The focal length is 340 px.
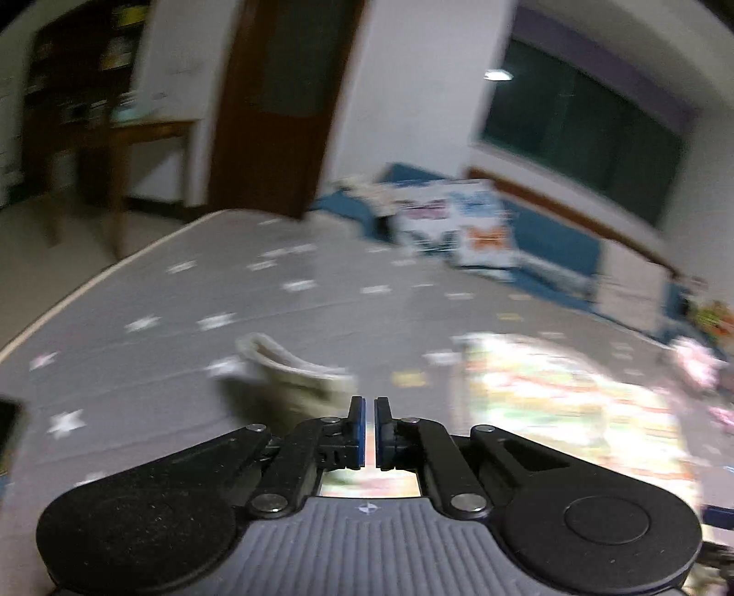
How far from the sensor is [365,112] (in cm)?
171.0

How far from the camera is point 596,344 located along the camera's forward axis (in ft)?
1.660

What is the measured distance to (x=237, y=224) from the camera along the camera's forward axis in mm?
551

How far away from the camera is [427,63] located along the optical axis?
1509mm

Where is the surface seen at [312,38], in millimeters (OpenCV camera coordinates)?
(-374, -1835, 1617)

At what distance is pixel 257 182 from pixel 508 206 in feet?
5.302

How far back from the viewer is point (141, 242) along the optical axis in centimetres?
177.5

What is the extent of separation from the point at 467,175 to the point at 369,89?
0.877m

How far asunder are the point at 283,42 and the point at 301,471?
2.520 m

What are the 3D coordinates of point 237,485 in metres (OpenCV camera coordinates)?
(-0.029, 0.035, 0.064)

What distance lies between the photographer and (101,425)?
183 millimetres

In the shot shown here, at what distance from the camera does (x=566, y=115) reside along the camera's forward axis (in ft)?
6.644

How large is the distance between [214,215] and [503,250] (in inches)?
54.44

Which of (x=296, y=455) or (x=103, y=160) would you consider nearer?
(x=296, y=455)

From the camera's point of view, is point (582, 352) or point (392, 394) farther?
point (582, 352)

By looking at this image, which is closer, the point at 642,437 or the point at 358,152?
the point at 642,437

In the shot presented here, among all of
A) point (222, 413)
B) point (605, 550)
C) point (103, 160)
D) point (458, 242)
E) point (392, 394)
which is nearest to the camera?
point (605, 550)

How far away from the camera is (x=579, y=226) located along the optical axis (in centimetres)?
203.4

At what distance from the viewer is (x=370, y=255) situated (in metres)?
0.559

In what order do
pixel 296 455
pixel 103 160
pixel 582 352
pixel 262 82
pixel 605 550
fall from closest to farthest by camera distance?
pixel 605 550 → pixel 296 455 → pixel 582 352 → pixel 262 82 → pixel 103 160

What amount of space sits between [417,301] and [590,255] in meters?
1.869

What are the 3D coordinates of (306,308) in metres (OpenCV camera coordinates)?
(-0.071, -0.015, 0.379)

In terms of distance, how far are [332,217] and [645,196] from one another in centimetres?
288.1
